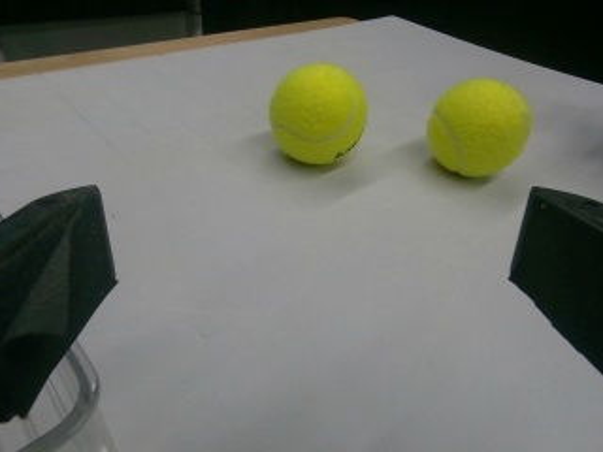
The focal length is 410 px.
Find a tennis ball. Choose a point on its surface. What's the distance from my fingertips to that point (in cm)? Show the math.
Where the fingertips would meet: pixel (312, 208), depth ≈ 10.8 cm
Tennis ball: pixel (317, 106), depth ≈ 25.2 cm
Forward = object depth - fingertip depth = 25.2 - 10.8 = 14.4 cm
Right of the fingertips ≈ 1.0 cm
Down from the fingertips ≈ -6.9 cm
Total distance = sqrt(forward^2 + right^2 + down^2) = sqrt(14.4^2 + 1.0^2 + (-6.9)^2) = 16.0 cm
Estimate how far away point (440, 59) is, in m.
0.53
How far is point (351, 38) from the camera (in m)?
0.56
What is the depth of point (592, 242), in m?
0.07
